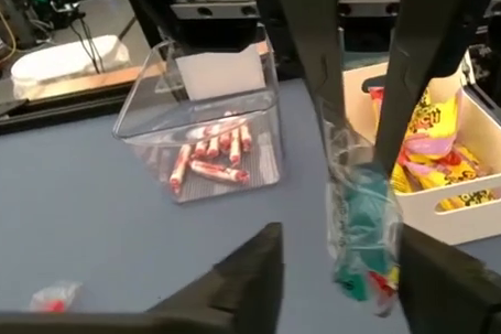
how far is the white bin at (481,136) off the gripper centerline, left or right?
right 0.158 m
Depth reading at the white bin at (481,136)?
0.338 m
